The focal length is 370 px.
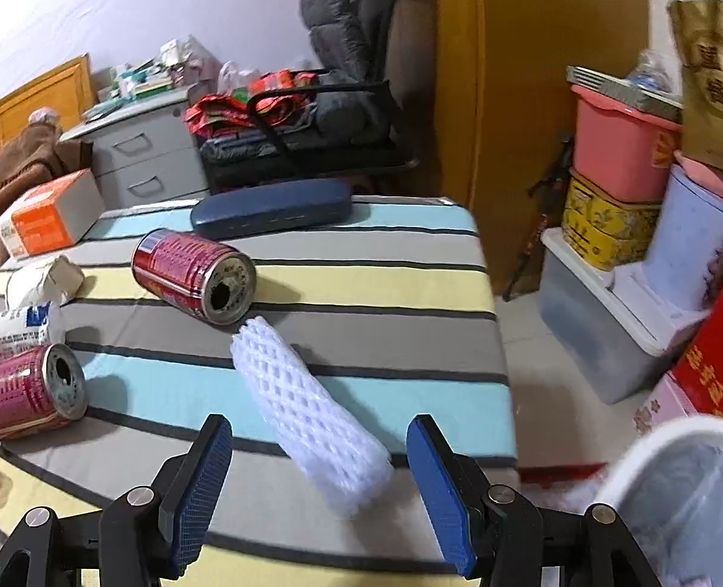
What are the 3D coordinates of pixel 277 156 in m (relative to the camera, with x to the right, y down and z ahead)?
(-0.172, -0.299, 0.746)

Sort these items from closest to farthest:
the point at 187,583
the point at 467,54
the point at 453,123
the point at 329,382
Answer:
the point at 187,583, the point at 329,382, the point at 467,54, the point at 453,123

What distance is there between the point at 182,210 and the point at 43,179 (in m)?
0.683

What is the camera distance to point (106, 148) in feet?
2.511

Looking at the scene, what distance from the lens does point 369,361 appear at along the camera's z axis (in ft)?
0.667

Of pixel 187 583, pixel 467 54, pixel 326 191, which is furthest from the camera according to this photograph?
pixel 467 54

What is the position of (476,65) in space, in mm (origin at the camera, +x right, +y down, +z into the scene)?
(233, -444, 596)

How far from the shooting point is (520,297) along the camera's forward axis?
38.89 inches

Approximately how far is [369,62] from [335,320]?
0.660 m

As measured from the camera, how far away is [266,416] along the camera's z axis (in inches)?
6.22

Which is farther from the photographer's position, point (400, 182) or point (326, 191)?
point (400, 182)

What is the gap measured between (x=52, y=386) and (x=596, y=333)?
35.41 inches

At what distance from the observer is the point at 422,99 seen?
2.727 ft

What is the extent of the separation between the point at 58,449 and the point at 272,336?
0.150 metres

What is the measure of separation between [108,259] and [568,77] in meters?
0.874

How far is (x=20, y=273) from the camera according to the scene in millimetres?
236

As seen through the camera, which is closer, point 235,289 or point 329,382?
point 329,382

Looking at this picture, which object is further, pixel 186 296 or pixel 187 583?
pixel 186 296

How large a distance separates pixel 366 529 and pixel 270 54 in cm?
142.2

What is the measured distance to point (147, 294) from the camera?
25.5cm

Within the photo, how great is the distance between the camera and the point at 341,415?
0.139 m

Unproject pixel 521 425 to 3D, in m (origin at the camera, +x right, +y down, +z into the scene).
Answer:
(0.347, 0.267, 0.700)

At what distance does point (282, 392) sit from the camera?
15.5 cm
